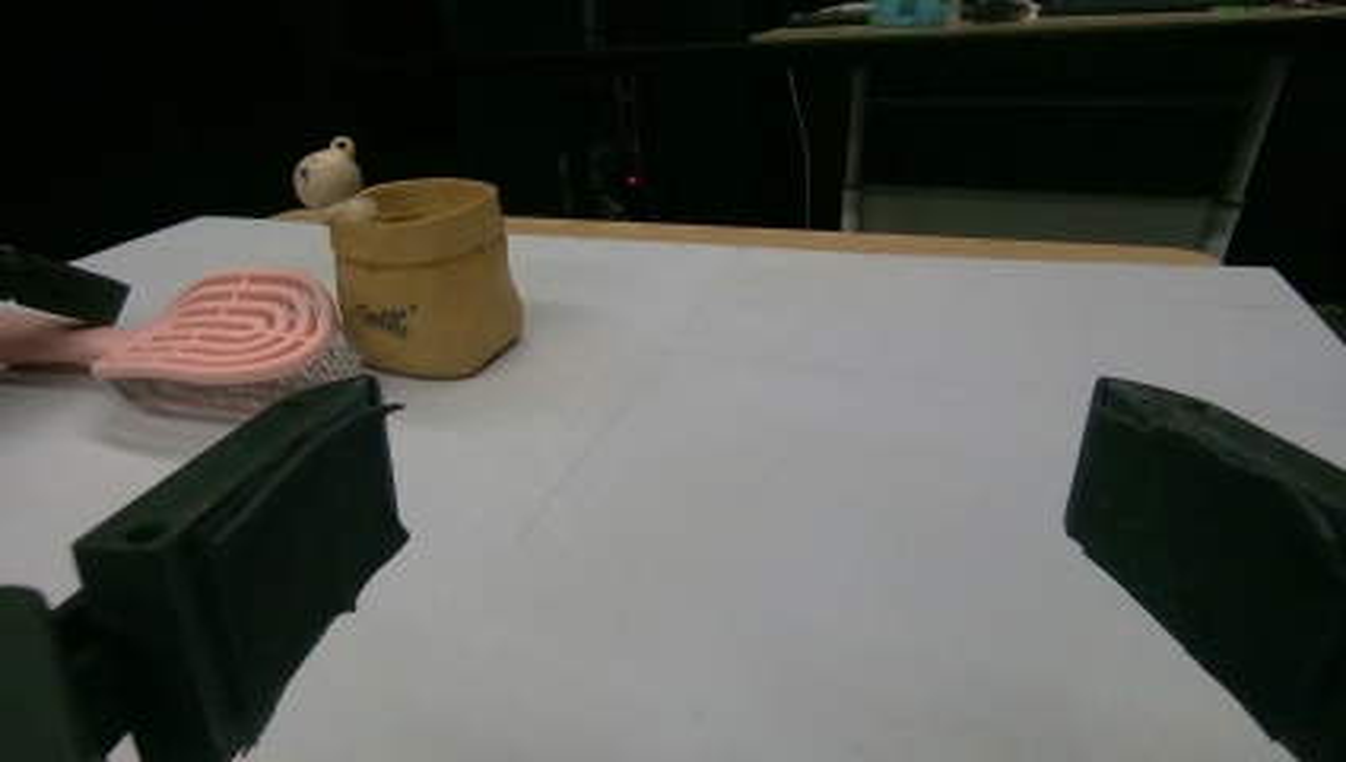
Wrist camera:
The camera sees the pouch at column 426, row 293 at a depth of 29.8 centimeters.
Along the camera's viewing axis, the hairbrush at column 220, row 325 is 31.1 centimeters out.
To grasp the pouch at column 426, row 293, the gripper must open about 7.8 centimeters.
